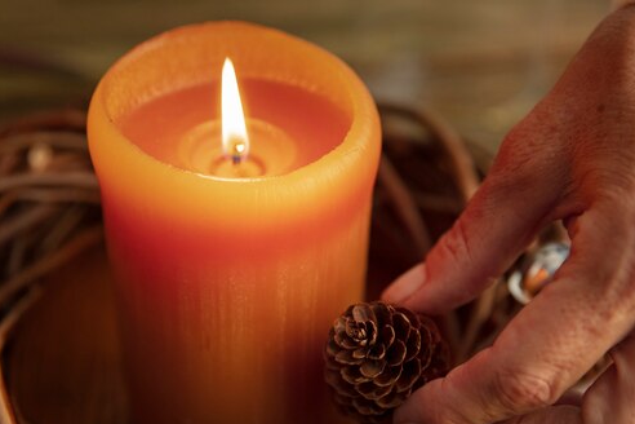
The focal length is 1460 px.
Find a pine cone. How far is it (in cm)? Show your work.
Pixel: (381, 360)
Edge pixels: (337, 402), (426, 317)
Span in pixels = sqrt((426 - 337)^2 + (402 - 317)^2) = 123 px
Actual span: about 2.9 cm
Depth = focal length * actual span / span in pixels = 1460 * 2.9 / 123 = 34.4 cm
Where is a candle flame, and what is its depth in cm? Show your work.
Pixel: (232, 116)
Edge pixels: (227, 58), (238, 162)
Span in pixels = sqrt((238 - 227)^2 + (162 - 58)^2) = 105 px
Actual span: about 2.5 cm
Depth = focal length * actual span / span in pixels = 1460 * 2.5 / 105 = 34.8 cm
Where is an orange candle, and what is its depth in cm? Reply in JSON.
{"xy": [235, 239], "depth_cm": 33.8}
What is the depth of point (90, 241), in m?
0.445
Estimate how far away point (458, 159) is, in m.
0.426
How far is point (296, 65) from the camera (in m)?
0.378
